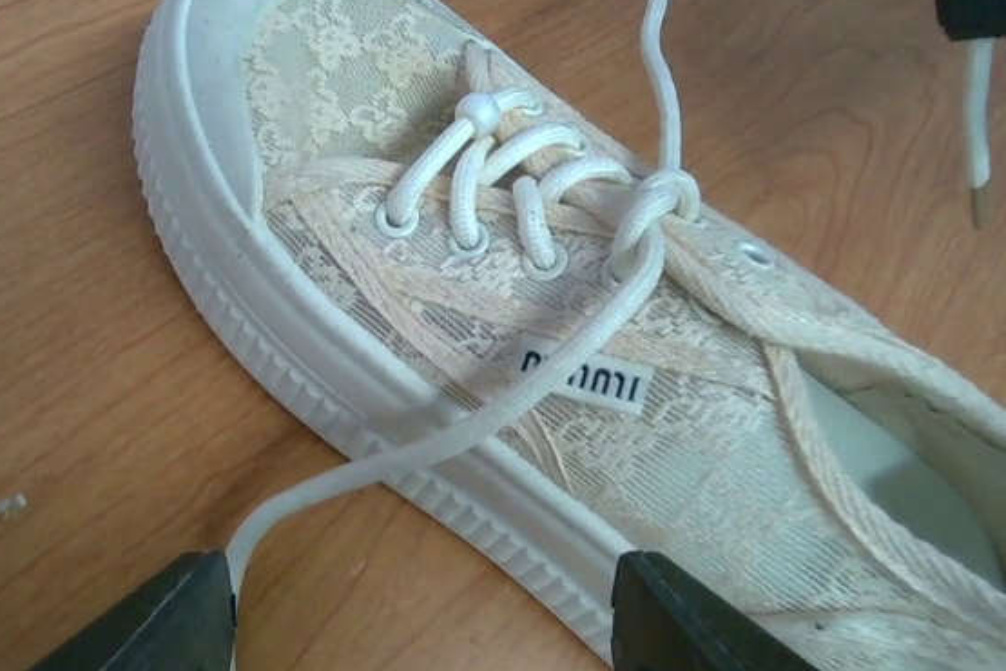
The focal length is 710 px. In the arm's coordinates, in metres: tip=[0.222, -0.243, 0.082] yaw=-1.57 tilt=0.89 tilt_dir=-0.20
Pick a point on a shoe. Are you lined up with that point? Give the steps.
Shoe: pixel (508, 311)
Going straight down, the gripper lands at: (346, 625)
Gap right in the image: about 0.022 m
Gap up in the image: about 0.056 m
Image right, in the arm's axes = (cos(yaw), sin(yaw)) = (cos(-1.57), sin(-1.57)) = (0.001, -1.000)
Image up, in the arm's axes = (-sin(yaw), cos(yaw)) = (1.000, 0.001)
Move = gap right * image right + gap up * image up = 0.022 * (0.001, -1.000) + 0.056 * (1.000, 0.001) = (0.056, -0.022) m
Goal = tip + move = (0.222, -0.243) + (0.056, -0.022) = (0.278, -0.265) m
Length of the move = sqrt(0.056^2 + (-0.022)^2) = 0.060 m
Lined up (within 0.02 m)? 0.060 >= 0.02, so no
